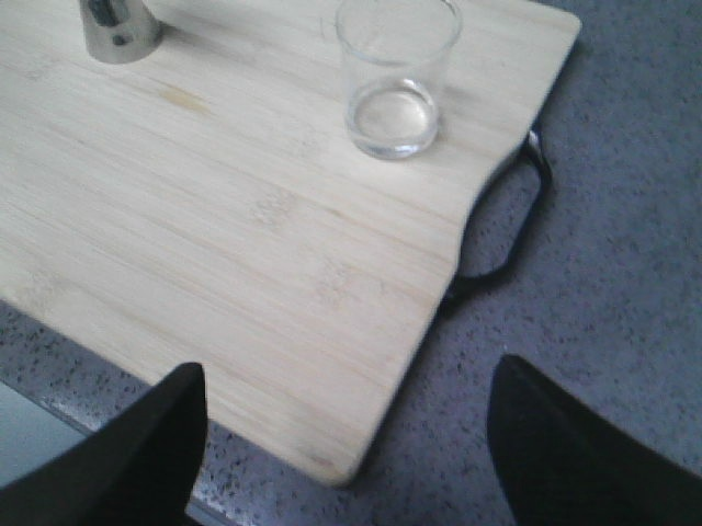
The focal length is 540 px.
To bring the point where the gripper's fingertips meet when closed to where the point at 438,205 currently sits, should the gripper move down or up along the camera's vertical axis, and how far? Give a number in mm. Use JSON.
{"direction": "up", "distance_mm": 52}

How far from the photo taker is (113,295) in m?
0.219

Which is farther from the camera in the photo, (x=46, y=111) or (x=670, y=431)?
(x=46, y=111)

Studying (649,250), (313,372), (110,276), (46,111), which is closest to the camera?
(313,372)

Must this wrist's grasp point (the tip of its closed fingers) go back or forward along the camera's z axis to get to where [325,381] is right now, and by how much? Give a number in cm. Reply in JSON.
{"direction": "forward", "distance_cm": 8.4}

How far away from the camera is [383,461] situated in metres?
0.204

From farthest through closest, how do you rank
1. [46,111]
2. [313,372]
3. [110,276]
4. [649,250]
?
[46,111] → [649,250] → [110,276] → [313,372]

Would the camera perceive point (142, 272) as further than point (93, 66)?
No

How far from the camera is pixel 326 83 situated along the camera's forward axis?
27.7 cm

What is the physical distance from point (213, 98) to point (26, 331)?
13.7 centimetres

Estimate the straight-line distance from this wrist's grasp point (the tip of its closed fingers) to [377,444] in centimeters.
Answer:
10.0

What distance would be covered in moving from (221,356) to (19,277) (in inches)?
3.71

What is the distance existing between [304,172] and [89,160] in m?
0.101

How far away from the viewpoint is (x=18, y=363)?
221 millimetres

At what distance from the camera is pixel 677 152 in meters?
0.273

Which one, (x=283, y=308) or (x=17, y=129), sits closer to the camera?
(x=283, y=308)

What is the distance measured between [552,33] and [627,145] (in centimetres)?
7.3

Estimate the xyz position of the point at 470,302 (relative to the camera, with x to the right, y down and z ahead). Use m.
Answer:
(0.050, 0.023, 0.235)

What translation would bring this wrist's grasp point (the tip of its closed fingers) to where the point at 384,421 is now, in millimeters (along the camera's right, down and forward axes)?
(11, 35, 94)

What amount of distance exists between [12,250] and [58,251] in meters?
0.020

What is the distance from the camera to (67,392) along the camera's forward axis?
215 millimetres

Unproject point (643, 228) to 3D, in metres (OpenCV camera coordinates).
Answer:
(0.134, -0.011, 0.252)

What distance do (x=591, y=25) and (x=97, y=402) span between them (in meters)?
0.328

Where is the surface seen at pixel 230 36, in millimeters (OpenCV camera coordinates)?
(-68, -117, 295)

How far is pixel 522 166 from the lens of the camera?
270mm

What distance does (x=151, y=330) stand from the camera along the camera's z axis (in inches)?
8.33

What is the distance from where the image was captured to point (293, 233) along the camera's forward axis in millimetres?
233
